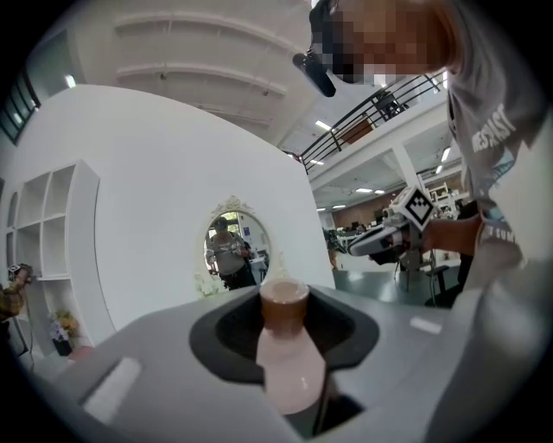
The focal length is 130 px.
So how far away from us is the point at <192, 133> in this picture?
That's 0.83 m.

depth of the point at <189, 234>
Around 0.71 m.

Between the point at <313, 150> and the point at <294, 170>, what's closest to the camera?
the point at <294, 170>

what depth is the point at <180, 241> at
Around 0.68 m.

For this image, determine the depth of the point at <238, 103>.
Maybe 3.50 m.

